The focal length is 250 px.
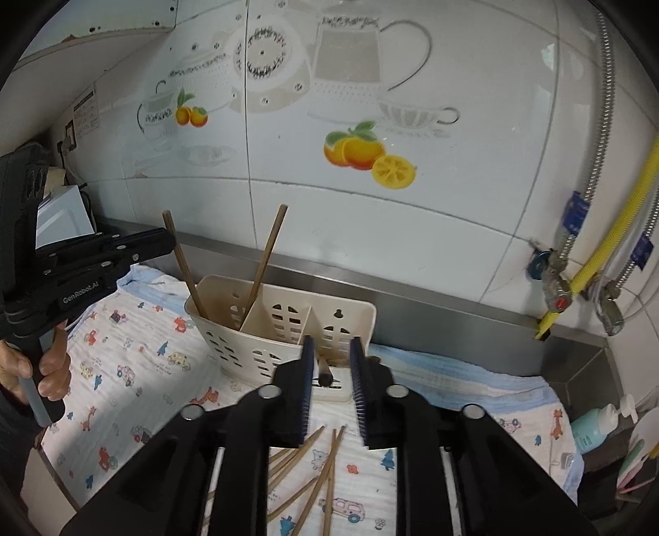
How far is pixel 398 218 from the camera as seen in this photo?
275 mm

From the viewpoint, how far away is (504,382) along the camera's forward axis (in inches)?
12.81

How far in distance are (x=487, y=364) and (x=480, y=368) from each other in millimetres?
15

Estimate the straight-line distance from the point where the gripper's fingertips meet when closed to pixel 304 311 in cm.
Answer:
15.5

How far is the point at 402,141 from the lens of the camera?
0.715 ft

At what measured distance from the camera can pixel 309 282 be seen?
1.128 ft

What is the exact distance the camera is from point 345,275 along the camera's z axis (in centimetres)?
33.8

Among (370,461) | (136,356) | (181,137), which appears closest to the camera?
(370,461)

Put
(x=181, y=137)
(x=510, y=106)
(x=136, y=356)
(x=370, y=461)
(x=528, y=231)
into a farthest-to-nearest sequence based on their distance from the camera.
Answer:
(x=136, y=356), (x=181, y=137), (x=370, y=461), (x=528, y=231), (x=510, y=106)

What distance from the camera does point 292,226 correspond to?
0.327 m

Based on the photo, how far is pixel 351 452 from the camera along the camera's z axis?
0.856 ft

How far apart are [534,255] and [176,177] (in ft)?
1.709

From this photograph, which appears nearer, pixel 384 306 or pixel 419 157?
pixel 419 157

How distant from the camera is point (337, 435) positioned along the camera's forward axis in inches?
10.98

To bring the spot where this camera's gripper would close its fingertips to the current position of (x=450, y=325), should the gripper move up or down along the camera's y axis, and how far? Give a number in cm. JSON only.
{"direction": "down", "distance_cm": 2.4}

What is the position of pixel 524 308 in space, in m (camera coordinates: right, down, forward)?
(0.282, 0.040, 0.285)

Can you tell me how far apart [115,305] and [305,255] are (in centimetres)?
43.6

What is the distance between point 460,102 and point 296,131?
0.573ft

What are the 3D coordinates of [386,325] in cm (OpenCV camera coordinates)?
(8.2, 6.3, 35.1)

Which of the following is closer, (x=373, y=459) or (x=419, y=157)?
(x=419, y=157)

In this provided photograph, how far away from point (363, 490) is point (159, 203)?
54.8cm

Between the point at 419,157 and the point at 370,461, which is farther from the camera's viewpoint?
the point at 370,461

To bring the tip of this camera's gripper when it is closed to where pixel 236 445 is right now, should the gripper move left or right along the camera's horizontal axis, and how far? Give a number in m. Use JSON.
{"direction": "left", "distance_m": 0.026}

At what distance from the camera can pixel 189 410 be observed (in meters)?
0.065

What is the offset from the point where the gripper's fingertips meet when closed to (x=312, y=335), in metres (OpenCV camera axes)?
(-0.020, 0.030, 0.171)

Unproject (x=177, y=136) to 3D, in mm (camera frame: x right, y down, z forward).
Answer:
(-220, -211, 277)

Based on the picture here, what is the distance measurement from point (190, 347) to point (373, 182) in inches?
14.15
